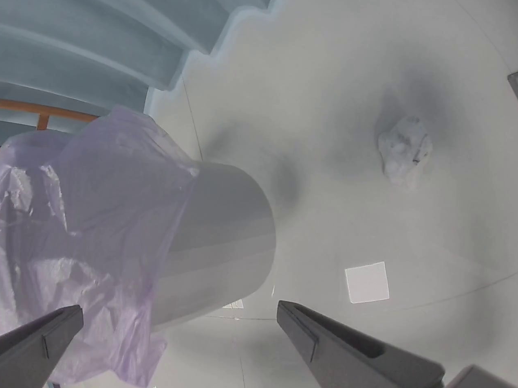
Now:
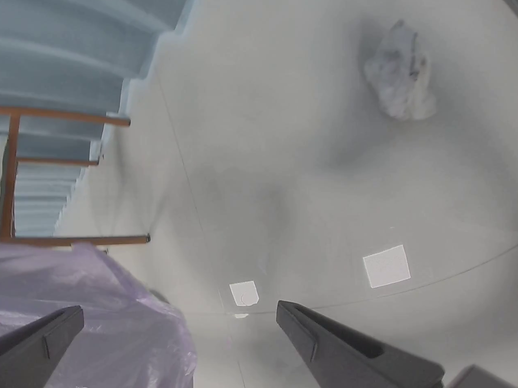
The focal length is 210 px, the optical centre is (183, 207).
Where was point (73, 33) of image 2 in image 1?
[112, 40]
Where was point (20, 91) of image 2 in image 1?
[48, 88]
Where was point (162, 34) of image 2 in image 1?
[192, 52]
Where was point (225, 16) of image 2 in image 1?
[262, 52]
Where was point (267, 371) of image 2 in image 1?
[264, 366]
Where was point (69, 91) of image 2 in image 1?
[96, 94]
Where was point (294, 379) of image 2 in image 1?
[287, 374]
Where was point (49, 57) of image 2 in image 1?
[79, 57]
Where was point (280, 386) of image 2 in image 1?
[274, 380]
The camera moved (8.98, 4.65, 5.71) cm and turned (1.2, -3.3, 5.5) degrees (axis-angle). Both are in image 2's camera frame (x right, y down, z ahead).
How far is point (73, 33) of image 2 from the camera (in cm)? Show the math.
Same point in image 1: (112, 40)
Lens distortion: too large to triangulate
Estimated depth ~ 43.8 cm
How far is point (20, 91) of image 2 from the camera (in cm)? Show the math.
Same point in image 1: (48, 88)
Lens distortion: too large to triangulate
Estimated depth ~ 50.5 cm
